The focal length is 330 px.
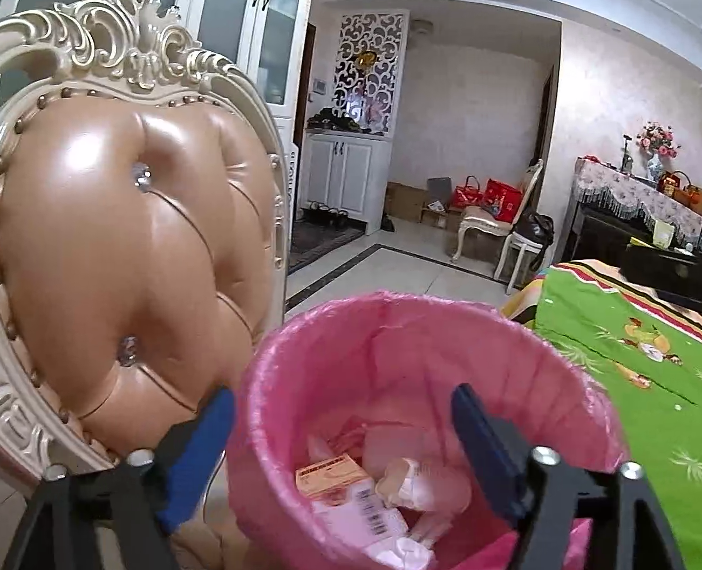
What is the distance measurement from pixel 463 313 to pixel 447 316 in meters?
0.01

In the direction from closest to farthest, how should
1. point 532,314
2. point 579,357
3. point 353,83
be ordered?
1. point 579,357
2. point 532,314
3. point 353,83

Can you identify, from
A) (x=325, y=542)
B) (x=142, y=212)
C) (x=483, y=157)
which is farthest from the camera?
(x=483, y=157)

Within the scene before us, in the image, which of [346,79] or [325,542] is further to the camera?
[346,79]

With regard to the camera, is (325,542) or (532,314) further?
(532,314)

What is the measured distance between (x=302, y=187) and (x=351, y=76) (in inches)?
52.51

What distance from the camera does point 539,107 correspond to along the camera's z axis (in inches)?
114.52

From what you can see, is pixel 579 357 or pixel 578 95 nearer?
pixel 579 357

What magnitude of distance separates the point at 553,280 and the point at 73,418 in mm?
642

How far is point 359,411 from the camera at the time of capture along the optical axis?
0.32 metres

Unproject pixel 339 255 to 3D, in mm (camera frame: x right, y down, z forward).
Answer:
(-89, -231, 2636)

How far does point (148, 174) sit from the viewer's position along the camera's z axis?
218 millimetres

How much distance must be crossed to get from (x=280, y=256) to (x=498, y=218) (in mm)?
2573

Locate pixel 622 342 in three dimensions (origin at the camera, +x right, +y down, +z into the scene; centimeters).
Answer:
(37.4, 7.2, 33.9)

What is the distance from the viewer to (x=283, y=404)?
20.2 cm

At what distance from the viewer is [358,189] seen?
312.6 cm

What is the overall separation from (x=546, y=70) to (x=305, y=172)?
9.915ft

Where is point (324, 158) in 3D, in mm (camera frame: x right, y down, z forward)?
(-262, -1255, 3134)

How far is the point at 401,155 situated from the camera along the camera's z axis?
13.102 feet

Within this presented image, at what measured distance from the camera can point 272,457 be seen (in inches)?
5.03

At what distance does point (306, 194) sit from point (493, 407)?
3.31 meters

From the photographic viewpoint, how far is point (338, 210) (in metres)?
3.29

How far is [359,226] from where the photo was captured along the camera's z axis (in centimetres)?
330.8
